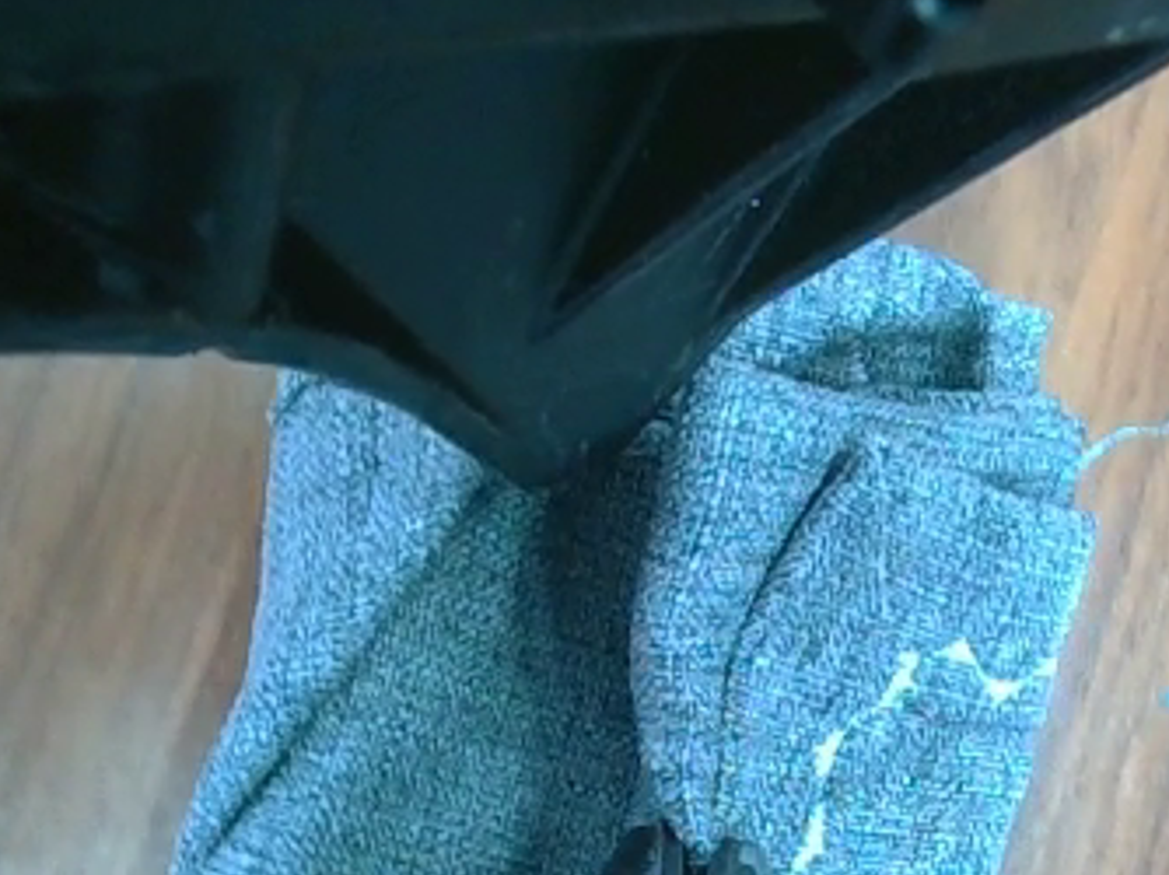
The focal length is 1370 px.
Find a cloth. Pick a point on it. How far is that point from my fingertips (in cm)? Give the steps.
Where the fingertips would meet: pixel (699, 860), depth ≈ 14.8 cm
Cloth: pixel (771, 631), depth ≈ 14.5 cm
Forward = object depth − fingertip depth = 14.5 − 14.8 = -0.3 cm
Right of the fingertips ≈ 0.8 cm
Down from the fingertips ≈ -2.5 cm
Distance = √(forward² + right² + down²) = √((-0.3)² + 0.8² + (-2.5)²) = 2.6 cm
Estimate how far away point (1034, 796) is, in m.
0.19
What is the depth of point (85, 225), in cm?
4.9
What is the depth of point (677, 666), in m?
0.14
